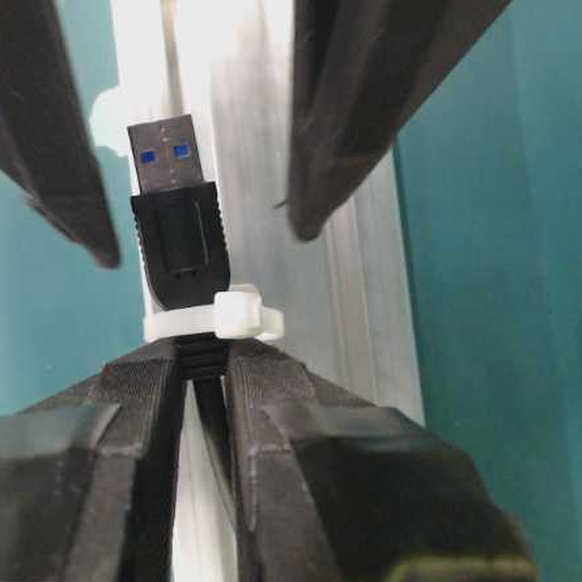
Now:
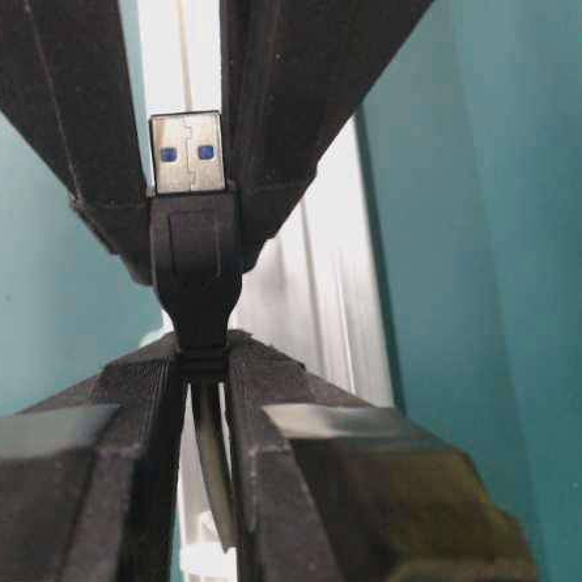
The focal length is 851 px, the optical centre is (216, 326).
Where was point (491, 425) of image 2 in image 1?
[498, 206]
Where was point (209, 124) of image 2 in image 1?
moved
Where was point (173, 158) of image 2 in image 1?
moved
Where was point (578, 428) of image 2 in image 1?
out of view
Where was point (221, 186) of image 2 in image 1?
moved
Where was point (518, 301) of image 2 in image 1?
[536, 60]
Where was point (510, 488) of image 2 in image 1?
[517, 276]
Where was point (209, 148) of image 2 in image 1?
moved
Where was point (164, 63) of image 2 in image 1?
out of view
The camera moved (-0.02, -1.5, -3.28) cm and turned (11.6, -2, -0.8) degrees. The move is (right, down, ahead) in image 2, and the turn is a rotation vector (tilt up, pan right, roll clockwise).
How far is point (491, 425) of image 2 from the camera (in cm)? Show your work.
In image 1: (498, 206)
Lens distortion: small
Corrected for the turn = (498, 206) rotated by (-11.6, 2, 0.8) degrees = (530, 383)
Disparity in y = 383 − 425 = -42 px
Pixels from centre = 383 − 326 = 57 px
Depth = (focal length × move down − pixels from centre × move ahead) / disparity = (851 × (-1.5) − 57 × (-3.28)) / (-42) = (-1276.5 − (-186.96)) / (-42) = -1089.54 / (-42) = 25.9 cm
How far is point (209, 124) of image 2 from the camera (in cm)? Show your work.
In image 1: it moved, so can't triangulate
Estimated depth ≈ 14.8 cm
